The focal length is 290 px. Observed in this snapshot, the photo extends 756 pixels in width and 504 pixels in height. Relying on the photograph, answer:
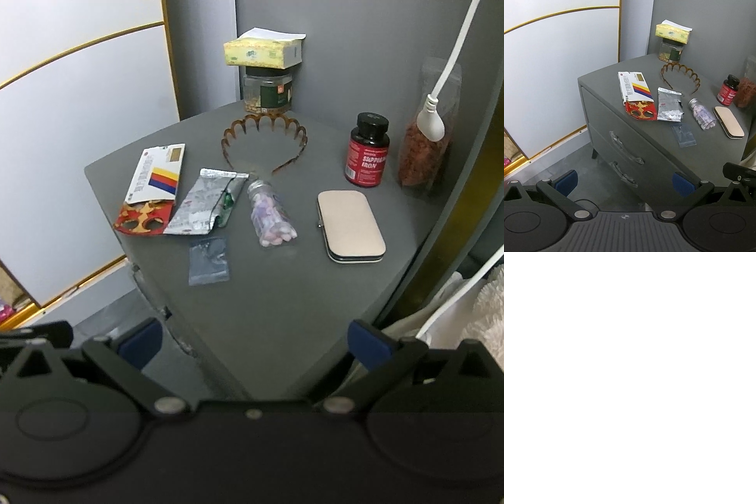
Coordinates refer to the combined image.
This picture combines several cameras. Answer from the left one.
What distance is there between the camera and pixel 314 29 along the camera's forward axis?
0.406m

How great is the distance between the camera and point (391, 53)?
0.330 metres

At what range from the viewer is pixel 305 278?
0.884ft

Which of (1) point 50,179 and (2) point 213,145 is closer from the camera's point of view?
(2) point 213,145

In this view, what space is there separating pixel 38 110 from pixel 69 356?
1.948 ft

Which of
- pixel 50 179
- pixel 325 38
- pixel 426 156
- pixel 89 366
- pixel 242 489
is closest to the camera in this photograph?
pixel 242 489

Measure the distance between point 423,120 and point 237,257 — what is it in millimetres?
222

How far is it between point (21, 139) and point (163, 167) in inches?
14.31

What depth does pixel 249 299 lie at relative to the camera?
25.8 centimetres

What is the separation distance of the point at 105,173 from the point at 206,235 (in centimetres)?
24.4

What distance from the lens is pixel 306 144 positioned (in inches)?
17.30

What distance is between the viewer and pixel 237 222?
32.5 centimetres

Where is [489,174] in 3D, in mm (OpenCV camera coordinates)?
(191, -63, 166)

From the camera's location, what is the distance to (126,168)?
1.368 feet

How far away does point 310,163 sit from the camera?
40.0cm

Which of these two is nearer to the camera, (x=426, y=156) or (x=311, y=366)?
(x=311, y=366)

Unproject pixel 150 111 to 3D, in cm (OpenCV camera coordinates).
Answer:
(-24.0, -32.7, 58.2)
